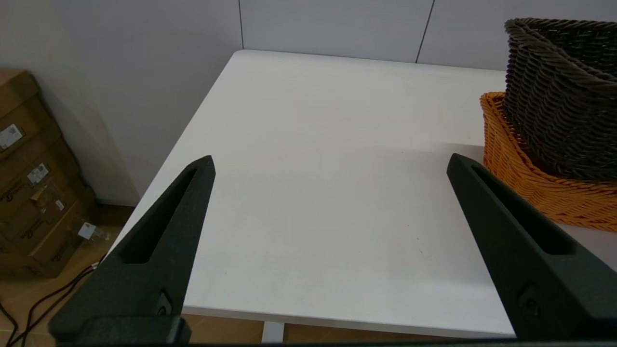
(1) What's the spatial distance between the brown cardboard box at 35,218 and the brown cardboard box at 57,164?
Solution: ~16.1 cm.
